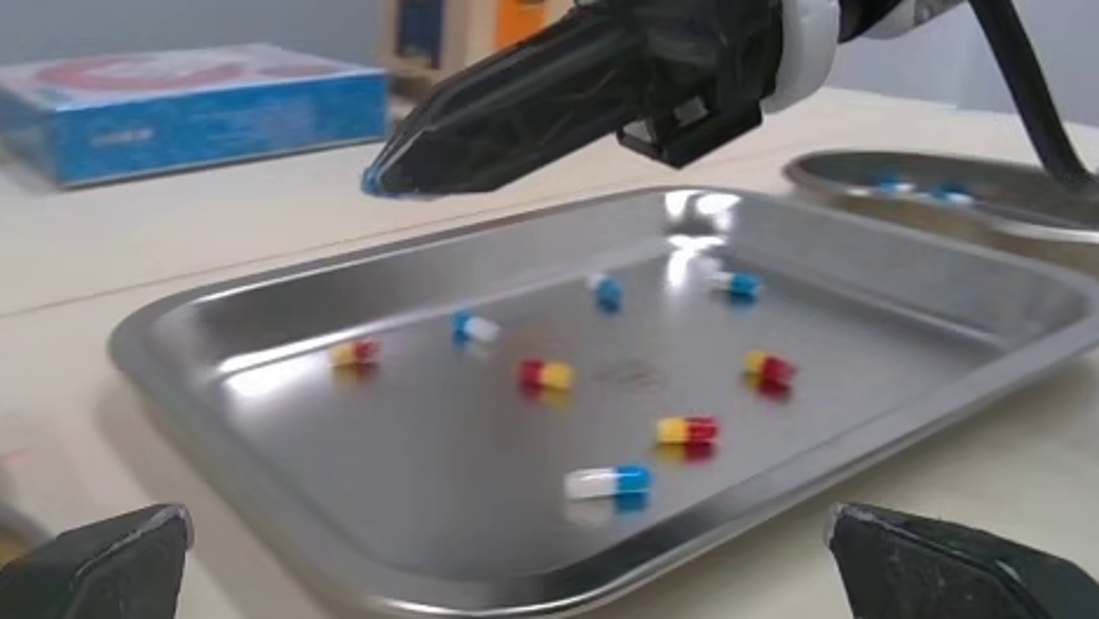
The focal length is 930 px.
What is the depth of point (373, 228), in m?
0.480
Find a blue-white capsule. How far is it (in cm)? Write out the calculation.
Location: (626, 479)
Edges: (565, 486), (649, 478)
Size in the image = √((649 - 565)² + (486 - 478)²) = 84 px
True size ≈ 2.3 cm
Distance from the camera = focal length · true size / size in the image = 930 · 2.3 / 84 = 25.5 cm
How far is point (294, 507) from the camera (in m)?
0.214
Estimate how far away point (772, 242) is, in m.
0.410
